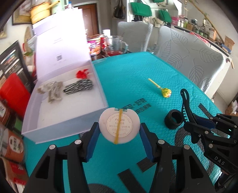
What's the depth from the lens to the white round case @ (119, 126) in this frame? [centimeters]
11.0
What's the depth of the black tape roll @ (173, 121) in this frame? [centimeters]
15.6
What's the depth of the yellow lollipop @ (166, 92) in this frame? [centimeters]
21.7
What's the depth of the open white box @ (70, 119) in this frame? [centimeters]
13.4
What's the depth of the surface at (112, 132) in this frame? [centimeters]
10.5
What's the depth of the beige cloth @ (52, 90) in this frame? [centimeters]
20.8
